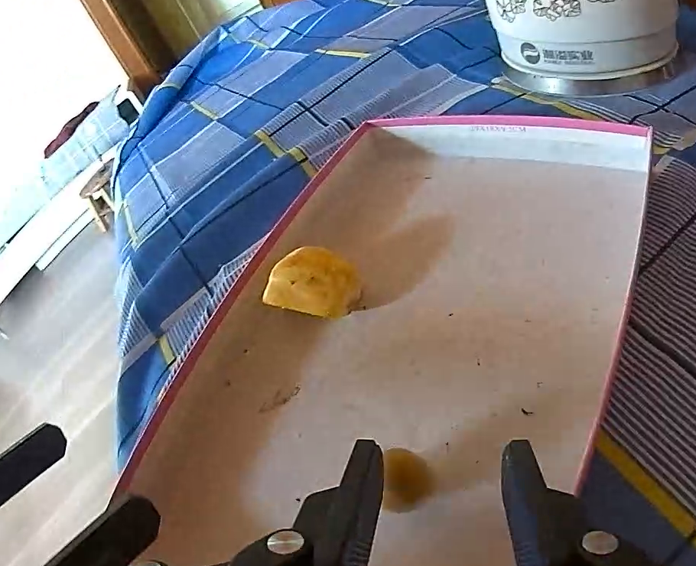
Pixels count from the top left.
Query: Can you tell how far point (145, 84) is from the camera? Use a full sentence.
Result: In camera coordinates, point (145, 84) has a depth of 229 cm.
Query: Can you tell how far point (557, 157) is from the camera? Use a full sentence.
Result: In camera coordinates, point (557, 157) has a depth of 24 cm.
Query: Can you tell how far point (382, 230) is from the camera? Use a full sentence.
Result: In camera coordinates, point (382, 230) has a depth of 27 cm.
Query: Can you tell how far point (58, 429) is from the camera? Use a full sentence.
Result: In camera coordinates, point (58, 429) has a depth of 19 cm.
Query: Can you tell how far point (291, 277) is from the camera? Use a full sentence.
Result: In camera coordinates, point (291, 277) has a depth of 23 cm.
